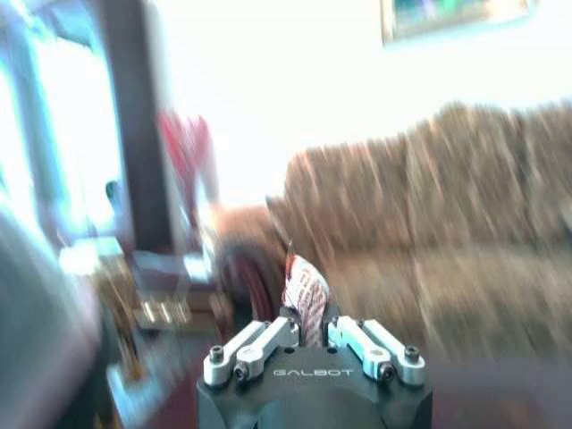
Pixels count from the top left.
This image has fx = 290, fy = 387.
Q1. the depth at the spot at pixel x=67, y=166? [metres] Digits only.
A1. 2.23

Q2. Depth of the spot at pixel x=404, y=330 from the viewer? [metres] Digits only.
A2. 1.00

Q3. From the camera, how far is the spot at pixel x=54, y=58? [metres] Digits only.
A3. 2.17

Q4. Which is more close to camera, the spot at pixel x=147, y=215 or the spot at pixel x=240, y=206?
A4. spot at pixel x=240, y=206

